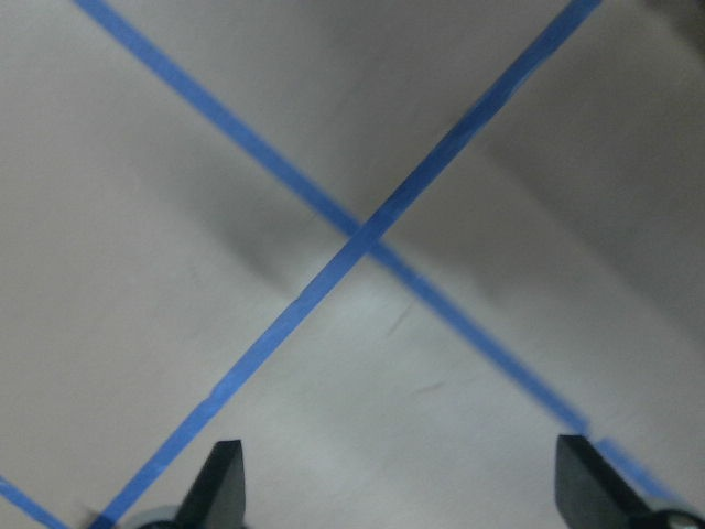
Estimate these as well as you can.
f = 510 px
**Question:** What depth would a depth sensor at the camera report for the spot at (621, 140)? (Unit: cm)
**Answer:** The distance between the lens and the spot at (621, 140) is 22.9 centimeters.

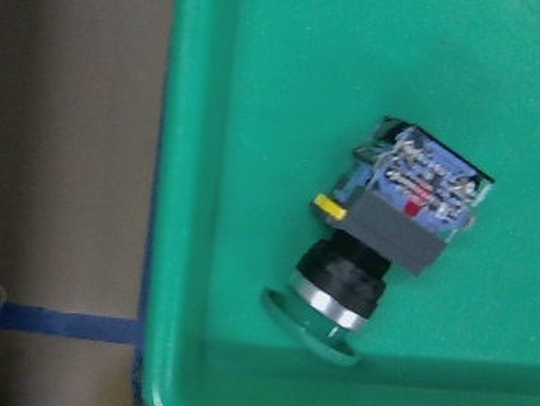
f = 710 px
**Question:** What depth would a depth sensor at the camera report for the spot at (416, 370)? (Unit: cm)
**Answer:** The distance between the lens and the spot at (416, 370) is 26.8 centimeters.

